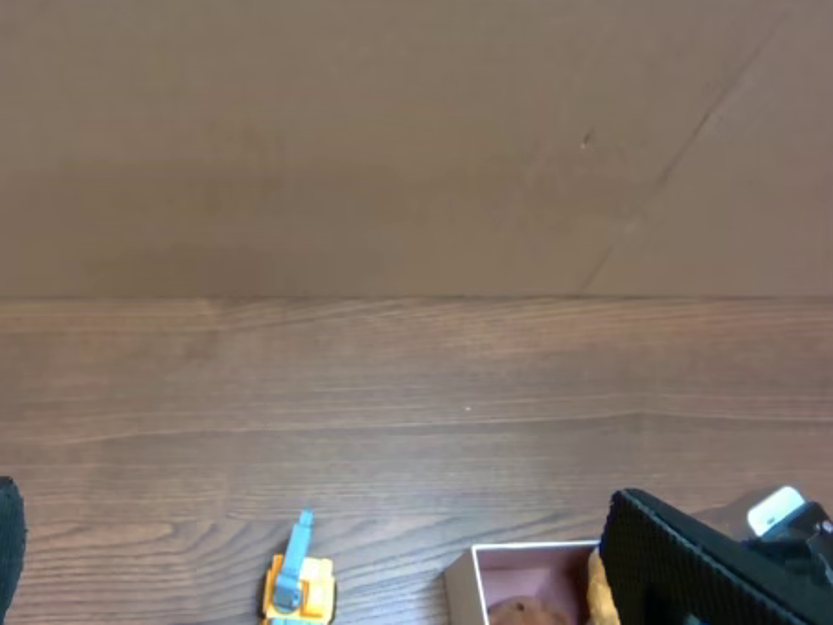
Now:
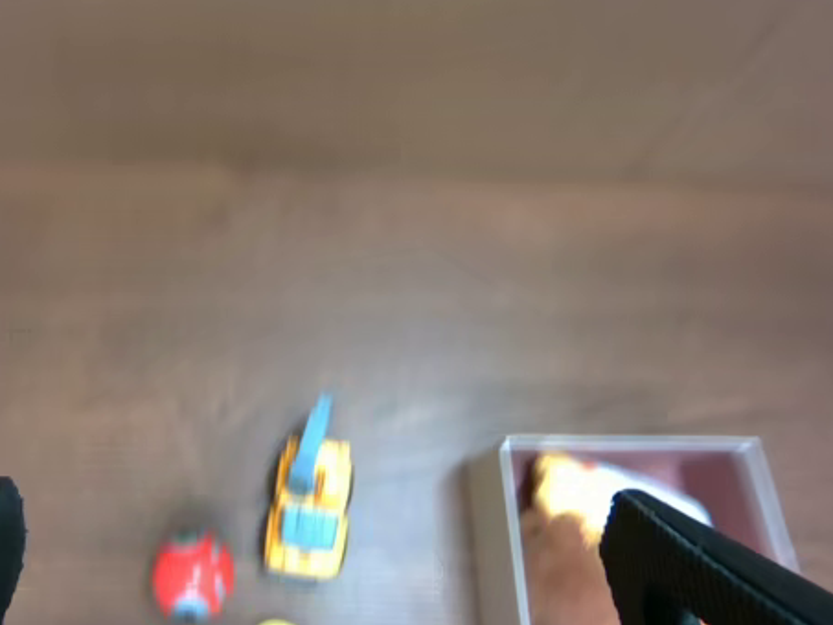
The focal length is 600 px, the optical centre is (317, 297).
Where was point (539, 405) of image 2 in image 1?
[507, 515]
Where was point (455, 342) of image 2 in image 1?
[426, 458]
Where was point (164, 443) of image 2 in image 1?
[156, 564]
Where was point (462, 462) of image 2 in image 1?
[438, 574]
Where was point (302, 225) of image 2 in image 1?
[284, 354]
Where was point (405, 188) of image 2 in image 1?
[375, 319]
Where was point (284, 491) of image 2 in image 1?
[270, 605]
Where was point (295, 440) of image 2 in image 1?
[279, 558]
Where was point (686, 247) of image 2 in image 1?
[629, 364]
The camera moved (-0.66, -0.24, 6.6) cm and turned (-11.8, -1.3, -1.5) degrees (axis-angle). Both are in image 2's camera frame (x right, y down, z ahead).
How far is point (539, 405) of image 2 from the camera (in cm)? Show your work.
Same point in image 1: (507, 515)
Lens distortion: small
With the camera's turn undone = (507, 515) rotated by (11.8, 1.3, 1.5) degrees = (508, 389)
Parallax in x = 508 - 539 = -31 px
Pixels from centre = 508 - 317 = 191 px
Depth = (focal length · move right - pixels from centre · move ahead) / parallax = (600 · (-0.66) - 191 · 6.6) / (-31) = (-396 - 1260.6) / (-31) = -1656.6 / (-31) = 53.4 cm
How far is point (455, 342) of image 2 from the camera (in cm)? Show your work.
Same point in image 1: (426, 458)
Lens distortion: small
With the camera's turn undone = (426, 458) rotated by (11.8, 1.3, 1.5) degrees = (434, 334)
Parallax in x = 434 - 455 = -21 px
Pixels from centre = 434 - 317 = 117 px
Depth = (focal length · move right - pixels from centre · move ahead) / parallax = (600 · (-0.66) - 117 · 6.6) / (-21) = (-396 - 772.2) / (-21) = -1168.2 / (-21) = 55.6 cm
